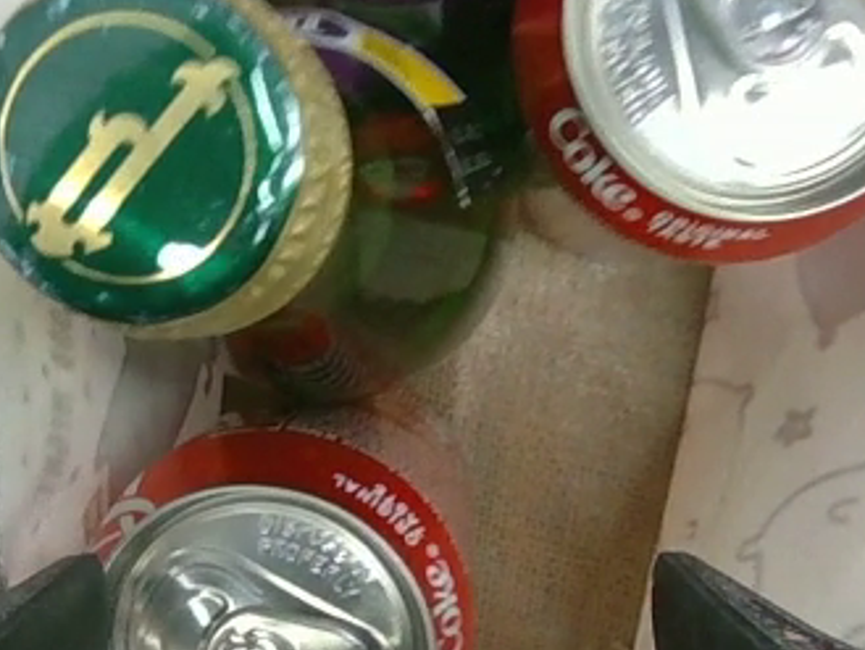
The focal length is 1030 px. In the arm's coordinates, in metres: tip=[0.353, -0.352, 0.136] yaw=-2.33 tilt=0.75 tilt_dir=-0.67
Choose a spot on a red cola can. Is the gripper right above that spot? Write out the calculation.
Red cola can: at (295, 622)
Where the gripper would land: (374, 566)
Gap right in the image ≈ -0.012 m
Gap up in the image ≈ -0.008 m
Image right, in the arm's axes = (cos(yaw), sin(yaw)) = (cos(-2.33), sin(-2.33)) = (-0.688, -0.725)
Image up, in the arm's axes = (-sin(yaw), cos(yaw)) = (0.725, -0.688)
Move = gap right · image right + gap up · image up = -0.012 · (-0.688, -0.725) + (-0.008) · (0.725, -0.688) = (0.002, 0.014) m
New position = tip + move = (0.353, -0.352) + (0.002, 0.014) = (0.355, -0.338) m
Length of the move = √(0.002² + 0.014²) = 0.014 m
Lined up (within 0.02 m)? 0.014 < 0.02, so yes
